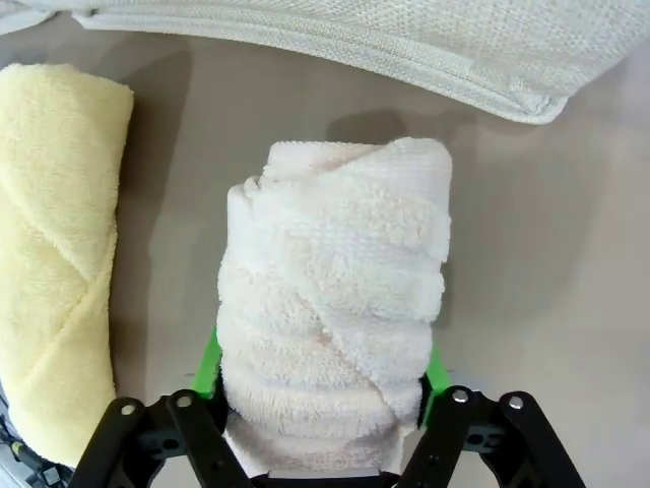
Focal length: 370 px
**Question:** Depth estimate for the yellow roll seen at [55, 234], please.
Options: 7.7cm | 20.8cm | 12.7cm | 4.7cm
**Answer:** 12.7cm

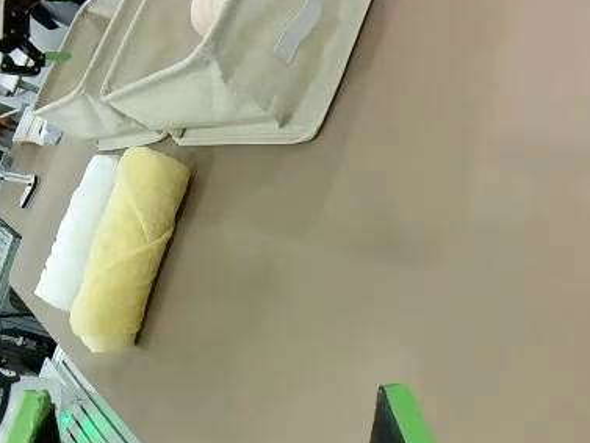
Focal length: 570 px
**Question:** Depth estimate for the surface at [210, 345], please.
Options: 49.1cm | 84.2cm
**Answer:** 49.1cm

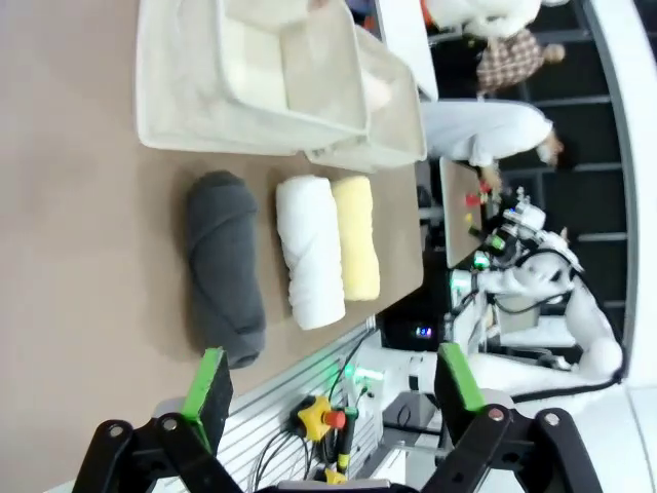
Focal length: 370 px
**Question:** Depth estimate for the surface at [282, 100], please.
Options: 82.6cm | 54.5cm
**Answer:** 54.5cm

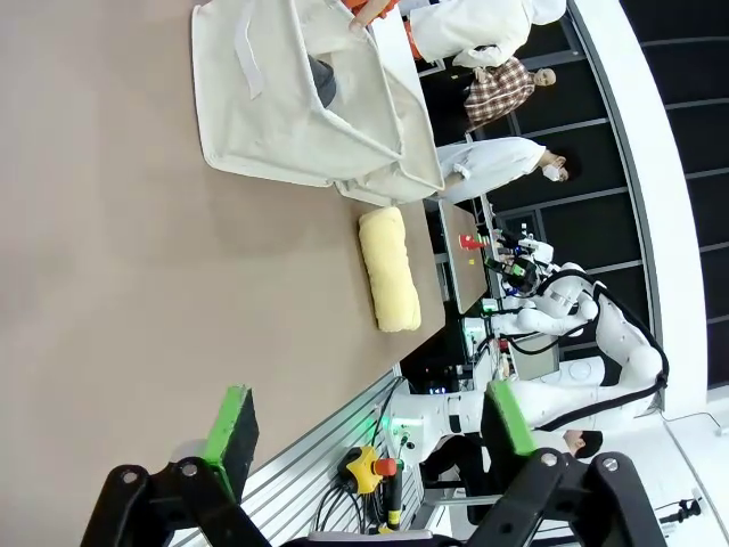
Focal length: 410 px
**Question:** Depth estimate for the yellow towel seen at [390, 267], please.
Options: 121.3cm | 68.9cm
**Answer:** 68.9cm

